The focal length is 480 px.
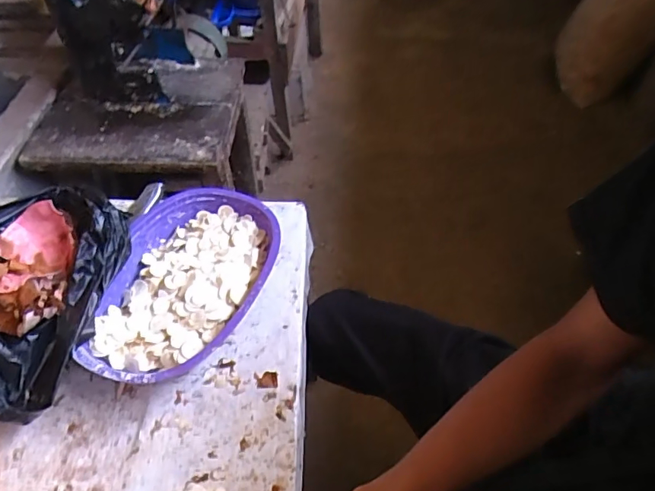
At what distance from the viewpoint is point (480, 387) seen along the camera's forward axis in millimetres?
428

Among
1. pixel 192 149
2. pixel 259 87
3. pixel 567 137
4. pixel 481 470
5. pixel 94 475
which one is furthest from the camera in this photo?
pixel 567 137

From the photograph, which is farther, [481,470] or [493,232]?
[493,232]

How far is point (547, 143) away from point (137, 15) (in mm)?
1448

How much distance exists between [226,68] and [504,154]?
114.5 cm

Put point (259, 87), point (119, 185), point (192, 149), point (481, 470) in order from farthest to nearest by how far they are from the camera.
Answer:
point (259, 87) → point (119, 185) → point (192, 149) → point (481, 470)

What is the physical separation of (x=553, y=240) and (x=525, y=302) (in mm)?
224

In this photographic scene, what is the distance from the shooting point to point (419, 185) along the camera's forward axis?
5.767 feet

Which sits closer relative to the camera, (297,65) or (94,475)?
(94,475)

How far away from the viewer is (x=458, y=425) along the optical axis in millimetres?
414

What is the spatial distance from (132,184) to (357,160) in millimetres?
910

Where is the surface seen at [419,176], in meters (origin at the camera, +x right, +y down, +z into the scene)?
(0.343, -0.256, 1.789)

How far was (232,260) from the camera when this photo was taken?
0.654m

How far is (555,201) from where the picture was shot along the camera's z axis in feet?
5.128

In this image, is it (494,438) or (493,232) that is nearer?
(494,438)

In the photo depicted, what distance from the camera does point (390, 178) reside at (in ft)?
5.755

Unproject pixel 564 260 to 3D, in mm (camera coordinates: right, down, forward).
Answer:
(751, 47, 1520)

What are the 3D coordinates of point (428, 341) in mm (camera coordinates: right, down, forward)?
(130, 123, 616)

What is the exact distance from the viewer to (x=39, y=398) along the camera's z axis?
0.572 meters

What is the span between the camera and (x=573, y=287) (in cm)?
149.6

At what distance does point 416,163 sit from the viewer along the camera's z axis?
71.38 inches

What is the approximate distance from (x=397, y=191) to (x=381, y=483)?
137.9 cm

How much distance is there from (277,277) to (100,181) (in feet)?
1.721
